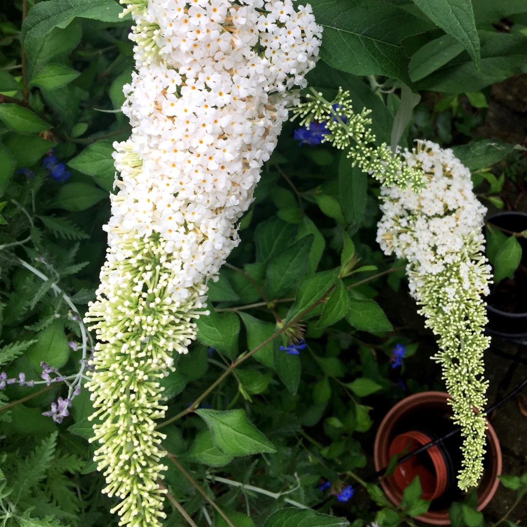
length the green leaf seen at (234, 433) please
In metres, please. Answer: 0.053
Compute the depth of the plant stem seen at (242, 359) in camera coordinates. In metres, please. Answer: 0.467
The green leaf seen at (234, 433) width? In metres, please. Answer: 0.028
